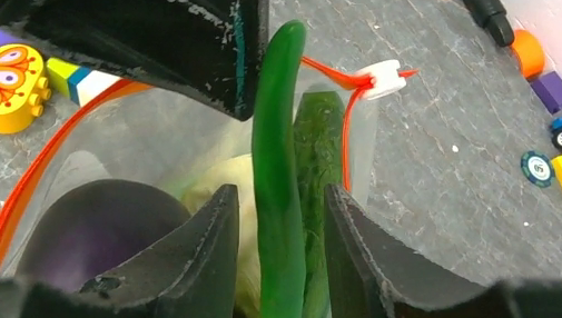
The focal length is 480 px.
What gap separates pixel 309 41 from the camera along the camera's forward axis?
486 mm

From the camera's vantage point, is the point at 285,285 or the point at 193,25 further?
the point at 285,285

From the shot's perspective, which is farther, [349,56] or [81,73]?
[349,56]

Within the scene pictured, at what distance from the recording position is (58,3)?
97 millimetres

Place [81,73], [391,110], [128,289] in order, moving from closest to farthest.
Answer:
[128,289] → [81,73] → [391,110]

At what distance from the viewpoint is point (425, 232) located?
1.412 ft

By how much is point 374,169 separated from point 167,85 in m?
0.34

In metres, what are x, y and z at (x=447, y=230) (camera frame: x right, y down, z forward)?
(0.152, 0.065, 0.437)

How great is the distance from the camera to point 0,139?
0.37m

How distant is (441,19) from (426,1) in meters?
0.03

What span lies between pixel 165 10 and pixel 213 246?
5.7 cm

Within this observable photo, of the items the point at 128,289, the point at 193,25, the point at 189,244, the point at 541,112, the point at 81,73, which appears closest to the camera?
the point at 128,289

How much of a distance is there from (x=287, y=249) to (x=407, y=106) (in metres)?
0.36

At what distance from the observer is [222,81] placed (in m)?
0.14

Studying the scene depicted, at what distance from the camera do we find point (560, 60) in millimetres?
543

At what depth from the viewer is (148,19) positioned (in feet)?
0.37

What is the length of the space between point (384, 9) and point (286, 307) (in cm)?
44.6

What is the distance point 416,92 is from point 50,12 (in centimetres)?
44.3

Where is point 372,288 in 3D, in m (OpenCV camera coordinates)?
(0.014, 0.019, 0.073)

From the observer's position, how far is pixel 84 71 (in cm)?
37.4

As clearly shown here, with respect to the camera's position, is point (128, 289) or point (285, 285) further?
point (285, 285)

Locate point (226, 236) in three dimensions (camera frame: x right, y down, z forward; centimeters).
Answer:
(-1.2, 1.8, 11.1)

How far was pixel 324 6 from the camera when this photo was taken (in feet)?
1.68
